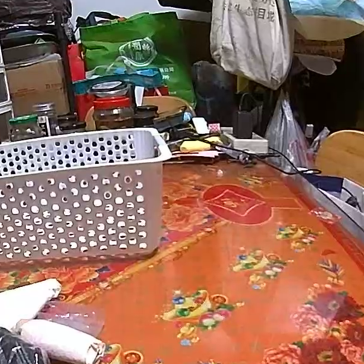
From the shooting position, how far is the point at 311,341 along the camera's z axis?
0.31 metres

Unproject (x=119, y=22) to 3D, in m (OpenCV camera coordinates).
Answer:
(-0.181, -0.601, 1.280)

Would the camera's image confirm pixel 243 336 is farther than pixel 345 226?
No

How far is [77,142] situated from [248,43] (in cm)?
67.2

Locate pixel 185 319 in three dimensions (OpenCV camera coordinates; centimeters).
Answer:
(0.7, 12.7, 33.4)

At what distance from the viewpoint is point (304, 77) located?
1177mm

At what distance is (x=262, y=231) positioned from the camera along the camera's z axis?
0.52m

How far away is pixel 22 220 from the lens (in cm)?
38.3

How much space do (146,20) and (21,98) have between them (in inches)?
20.87

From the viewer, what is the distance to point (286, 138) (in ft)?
3.54

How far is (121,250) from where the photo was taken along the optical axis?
16.76 inches

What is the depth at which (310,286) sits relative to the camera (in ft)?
1.29

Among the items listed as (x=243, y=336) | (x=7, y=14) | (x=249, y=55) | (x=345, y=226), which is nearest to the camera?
(x=243, y=336)

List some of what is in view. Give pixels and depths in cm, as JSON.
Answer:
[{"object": "white perforated basket", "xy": [49, 197], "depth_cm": 37.9}]

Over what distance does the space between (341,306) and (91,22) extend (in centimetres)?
148.4

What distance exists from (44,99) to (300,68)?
0.85 meters

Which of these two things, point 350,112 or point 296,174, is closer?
point 296,174

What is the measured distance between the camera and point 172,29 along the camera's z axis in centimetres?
132.2
